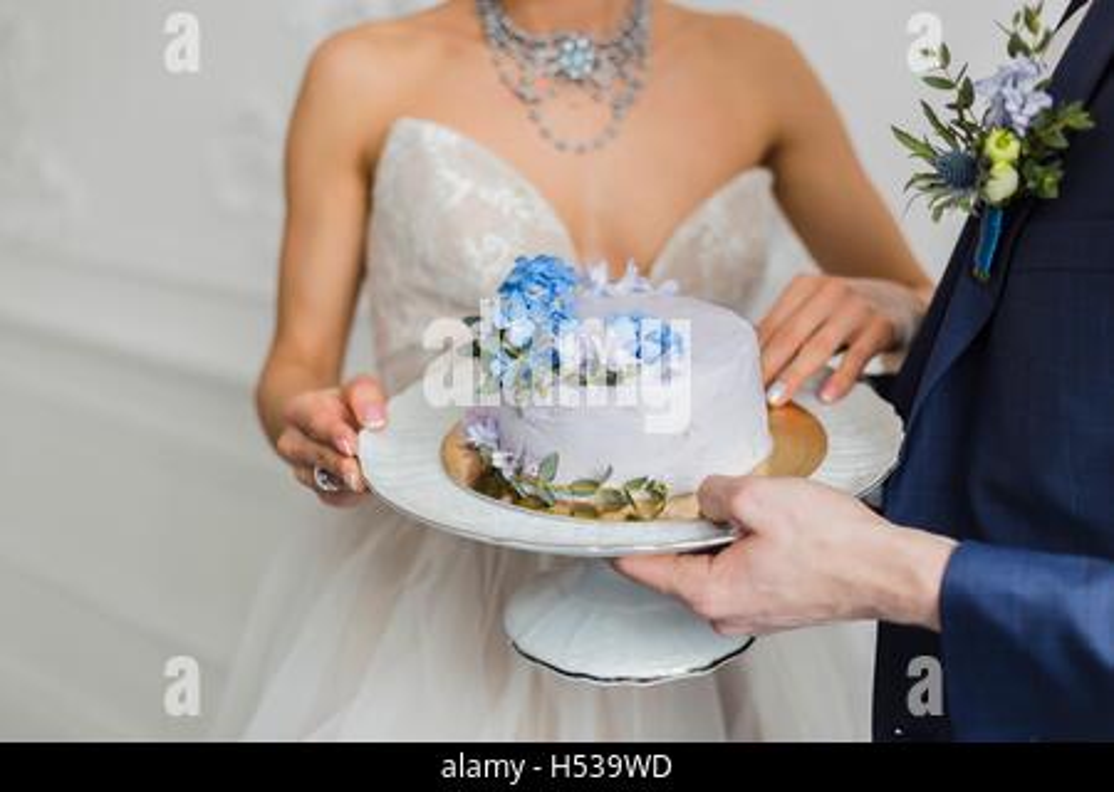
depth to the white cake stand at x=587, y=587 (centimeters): 120.4
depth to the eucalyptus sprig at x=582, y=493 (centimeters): 110.6
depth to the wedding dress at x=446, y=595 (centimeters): 141.2
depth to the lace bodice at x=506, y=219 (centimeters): 151.2
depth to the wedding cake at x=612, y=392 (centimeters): 109.8
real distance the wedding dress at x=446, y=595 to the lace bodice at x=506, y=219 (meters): 0.299
